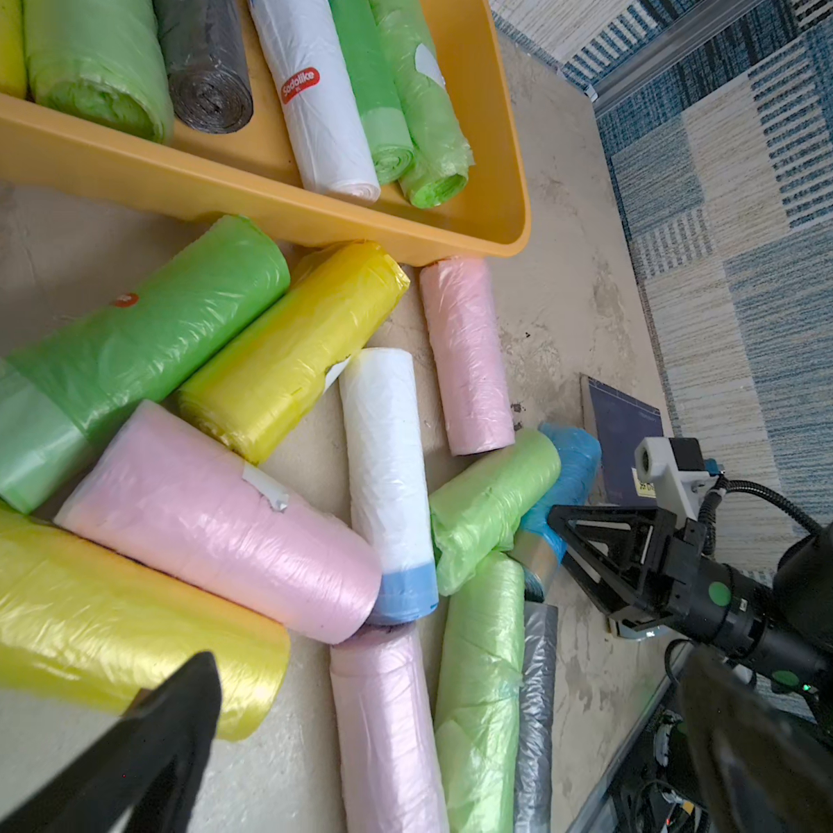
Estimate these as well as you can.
Q1. Is the green roll at pixel [24, 421] closer to the image's left edge than to its right edge? Answer in JSON.
A1. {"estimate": "yes"}

Q2. If the left and right halves of the photo were swapped, would the pink roll at pixel [172, 501] end up in the right half? Answer in JSON.
A2. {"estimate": "yes"}

Q3. Suppose the pink roll at pixel [172, 501] is dragged straight away from the yellow roll at pixel [5, 602]. Which way does it move in the camera's view, left or right? Answer in JSON.
A3. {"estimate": "right"}

